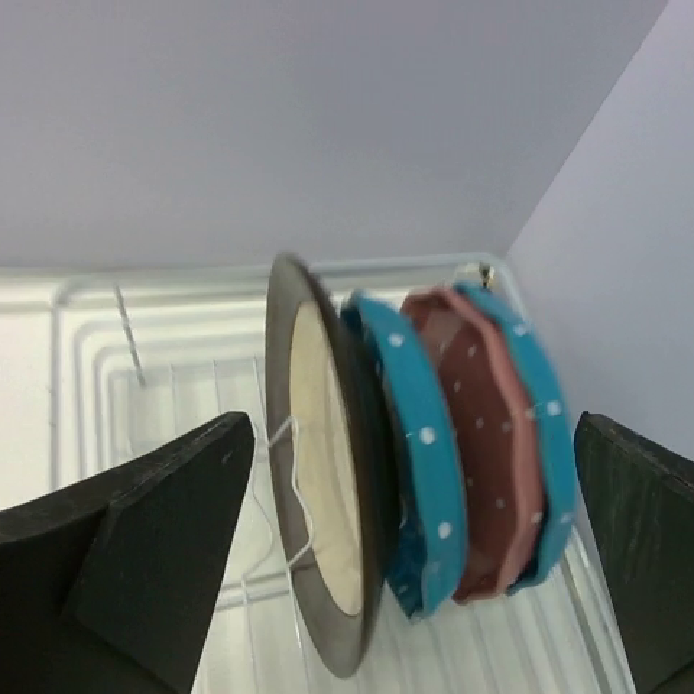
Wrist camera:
- Measuring x from the photo's centre, increasing to the left, is the pink dotted plate near (479, 447)'s horizontal error positive or negative?
- negative
- Say someone nudges the white dish rack near (97, 347) straight toward the middle of the picture. Would it slide left or right?
- right
- If the gripper is at the image centre, which way, left or right, must it move in the image to get away from the pink dotted plate near (479, 447)?
- left
